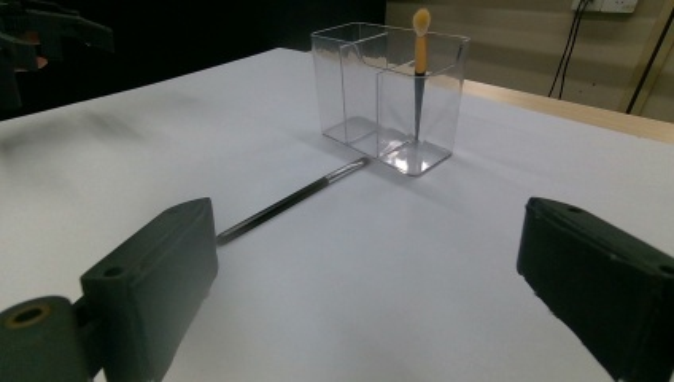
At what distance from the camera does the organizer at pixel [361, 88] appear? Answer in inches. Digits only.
11.3

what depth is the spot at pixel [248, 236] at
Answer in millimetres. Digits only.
245

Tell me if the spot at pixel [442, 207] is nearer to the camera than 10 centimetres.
no

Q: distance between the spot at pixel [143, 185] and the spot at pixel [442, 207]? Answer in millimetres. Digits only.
259

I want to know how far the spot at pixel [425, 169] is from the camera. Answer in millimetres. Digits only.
291

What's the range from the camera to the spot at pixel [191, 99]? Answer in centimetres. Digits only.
48.2

